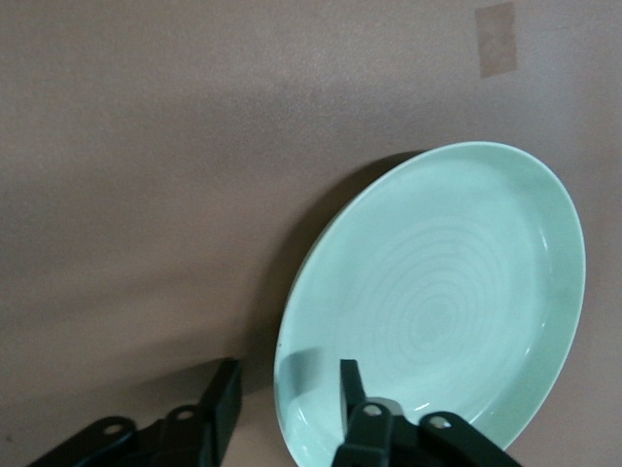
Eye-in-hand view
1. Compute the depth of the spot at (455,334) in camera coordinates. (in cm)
Looks like 19.8 centimeters.
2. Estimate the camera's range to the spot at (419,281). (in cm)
17.8 centimeters from the camera.
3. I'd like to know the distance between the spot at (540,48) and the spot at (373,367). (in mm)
Best guess: 178 millimeters.
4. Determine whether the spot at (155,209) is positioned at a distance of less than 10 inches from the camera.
yes
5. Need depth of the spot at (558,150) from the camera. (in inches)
Close to 8.1 inches.
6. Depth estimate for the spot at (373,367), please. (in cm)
It's 17.9 centimeters away.
